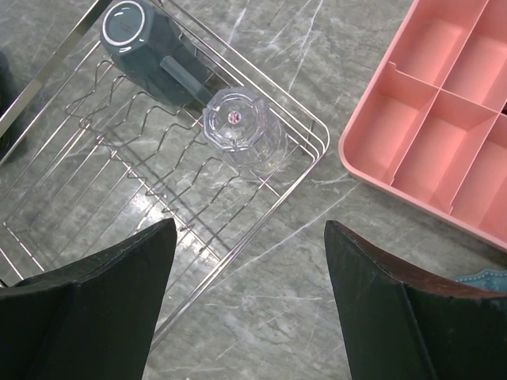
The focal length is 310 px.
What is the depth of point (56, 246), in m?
0.461
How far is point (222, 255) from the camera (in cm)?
41.2
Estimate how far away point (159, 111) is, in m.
0.446
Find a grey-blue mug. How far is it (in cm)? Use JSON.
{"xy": [145, 43], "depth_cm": 29.8}
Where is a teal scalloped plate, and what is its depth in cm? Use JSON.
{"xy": [488, 279], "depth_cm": 33.1}
